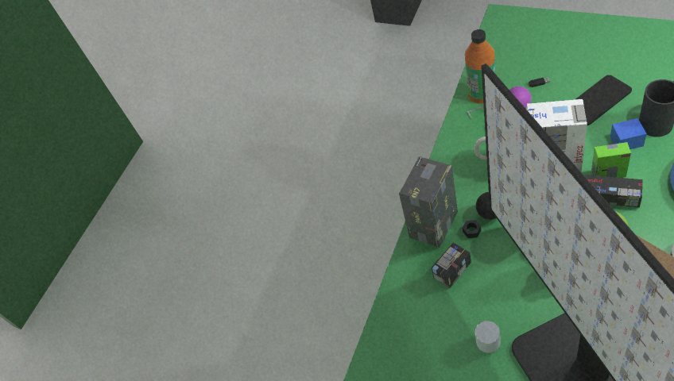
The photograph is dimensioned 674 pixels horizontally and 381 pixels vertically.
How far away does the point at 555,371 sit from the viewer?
48.38 inches

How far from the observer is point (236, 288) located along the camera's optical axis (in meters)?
2.27

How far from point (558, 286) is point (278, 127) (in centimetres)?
167.6

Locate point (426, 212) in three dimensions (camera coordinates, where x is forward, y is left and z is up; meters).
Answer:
(1.339, -0.170, -0.042)

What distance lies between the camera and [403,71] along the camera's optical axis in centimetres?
268.4

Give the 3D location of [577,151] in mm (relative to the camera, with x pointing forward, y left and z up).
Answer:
(1409, -481, 79)

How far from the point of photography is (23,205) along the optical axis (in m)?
2.26

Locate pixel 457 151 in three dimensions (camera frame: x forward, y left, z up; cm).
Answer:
(156.4, -26.7, 8.7)

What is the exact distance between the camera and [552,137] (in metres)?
1.38

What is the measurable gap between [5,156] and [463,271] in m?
1.50

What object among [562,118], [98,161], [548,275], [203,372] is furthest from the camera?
[98,161]

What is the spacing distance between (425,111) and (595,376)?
1.49m

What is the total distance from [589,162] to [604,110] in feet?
0.46

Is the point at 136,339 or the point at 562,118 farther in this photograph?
the point at 136,339

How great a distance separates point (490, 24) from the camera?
1.77 metres

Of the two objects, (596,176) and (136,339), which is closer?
(596,176)

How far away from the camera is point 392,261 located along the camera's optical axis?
4.710 ft

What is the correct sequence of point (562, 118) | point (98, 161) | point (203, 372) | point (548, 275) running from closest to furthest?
1. point (548, 275)
2. point (562, 118)
3. point (203, 372)
4. point (98, 161)

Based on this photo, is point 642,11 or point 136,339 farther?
point 642,11

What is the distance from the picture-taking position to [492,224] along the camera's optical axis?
1438 mm

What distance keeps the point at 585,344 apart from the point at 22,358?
184.4 centimetres

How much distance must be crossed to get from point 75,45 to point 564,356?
72.51 inches

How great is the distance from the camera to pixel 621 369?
40.03 inches
